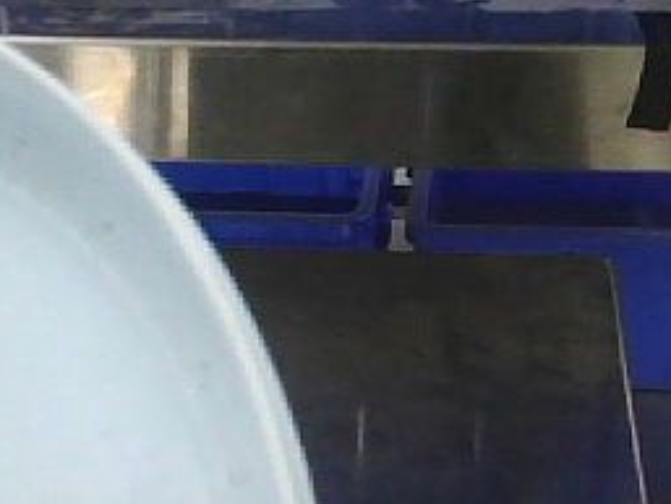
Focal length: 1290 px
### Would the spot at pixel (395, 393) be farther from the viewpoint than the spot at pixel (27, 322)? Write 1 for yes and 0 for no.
1

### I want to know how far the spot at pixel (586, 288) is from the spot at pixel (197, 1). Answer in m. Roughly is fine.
0.23 m

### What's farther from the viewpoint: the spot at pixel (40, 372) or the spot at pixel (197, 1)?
The spot at pixel (197, 1)

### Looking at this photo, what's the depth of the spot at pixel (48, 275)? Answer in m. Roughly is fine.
0.16 m

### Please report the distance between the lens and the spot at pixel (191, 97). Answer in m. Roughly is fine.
0.57 m

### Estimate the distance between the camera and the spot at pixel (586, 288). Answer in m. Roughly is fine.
0.57 m

